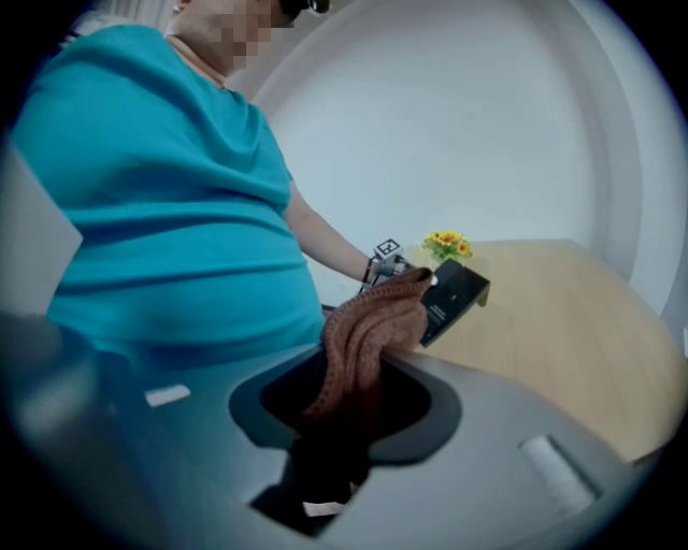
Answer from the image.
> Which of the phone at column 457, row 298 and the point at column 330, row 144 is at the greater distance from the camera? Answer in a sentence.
The point at column 330, row 144 is the more distant one.
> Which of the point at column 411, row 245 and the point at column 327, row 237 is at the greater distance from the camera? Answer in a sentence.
The point at column 411, row 245 is the more distant one.
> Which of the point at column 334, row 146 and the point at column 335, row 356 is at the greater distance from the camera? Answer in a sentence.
The point at column 334, row 146 is the more distant one.
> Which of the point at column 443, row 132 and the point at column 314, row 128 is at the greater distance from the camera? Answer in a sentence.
The point at column 314, row 128 is the more distant one.
